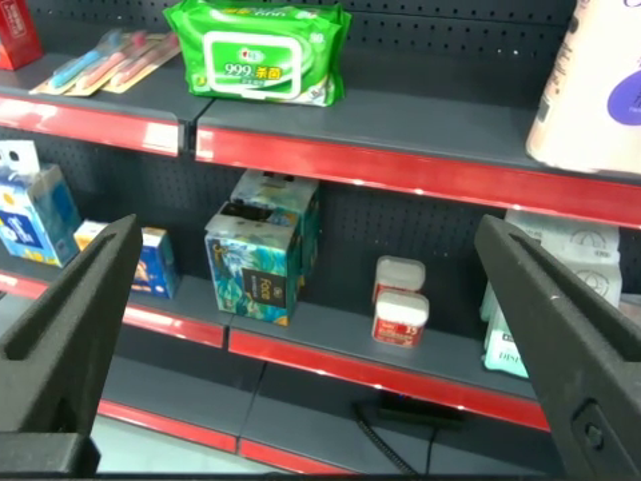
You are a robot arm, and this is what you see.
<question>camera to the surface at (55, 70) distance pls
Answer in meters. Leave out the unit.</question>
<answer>0.586</answer>
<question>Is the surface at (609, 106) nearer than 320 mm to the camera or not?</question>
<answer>Nope.</answer>
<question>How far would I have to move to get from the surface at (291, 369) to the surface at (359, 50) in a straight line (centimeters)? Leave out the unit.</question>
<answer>74.5</answer>
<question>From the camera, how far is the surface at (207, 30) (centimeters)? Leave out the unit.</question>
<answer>49.0</answer>
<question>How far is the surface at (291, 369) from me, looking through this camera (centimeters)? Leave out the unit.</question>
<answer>108.7</answer>
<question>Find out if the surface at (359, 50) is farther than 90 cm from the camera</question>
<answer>Nope.</answer>
